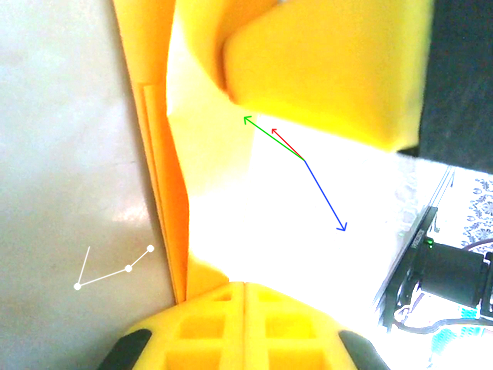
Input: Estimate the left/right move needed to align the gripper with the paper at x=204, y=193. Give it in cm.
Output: 1.0 centimetres left
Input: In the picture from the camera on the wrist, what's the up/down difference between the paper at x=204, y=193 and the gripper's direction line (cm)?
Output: 3.9 centimetres up
